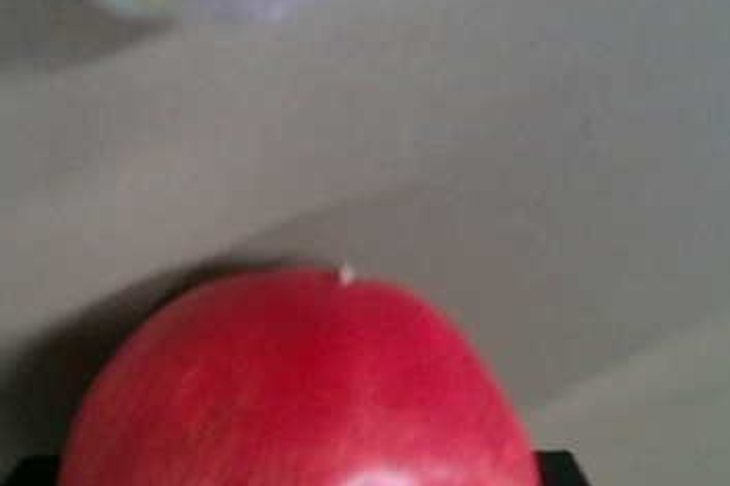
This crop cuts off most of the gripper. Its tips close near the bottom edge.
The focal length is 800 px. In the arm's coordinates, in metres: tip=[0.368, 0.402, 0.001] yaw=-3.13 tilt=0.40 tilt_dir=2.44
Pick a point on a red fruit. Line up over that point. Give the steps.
Red fruit: pixel (298, 484)
Going straight down, the gripper lands at: (299, 467)
Error right in the image ≈ -0.013 m
Error up in the image ≈ 0.041 m, ignoring height (the point only appears below the landing spot because of the viewpoint)
Image right, in the arm's axes = (cos(yaw), sin(yaw)) = (cos(-3.13), sin(-3.13)) = (-1.000, -0.012)
Image up, in the arm's axes = (-sin(yaw), cos(yaw)) = (0.012, -1.000)
Move = error right * image right + error up * image up = -0.013 * (-1.000, -0.012) + 0.041 * (0.012, -1.000) = (0.013, -0.041) m
Goal = tip + move = (0.368, 0.402) + (0.013, -0.041) = (0.381, 0.361) m
Distance to move = sqrt(0.013^2 + (-0.041)^2) = 0.043 m
Lined up before the move (within 0.02 m)? 0.043 >= 0.02, so no
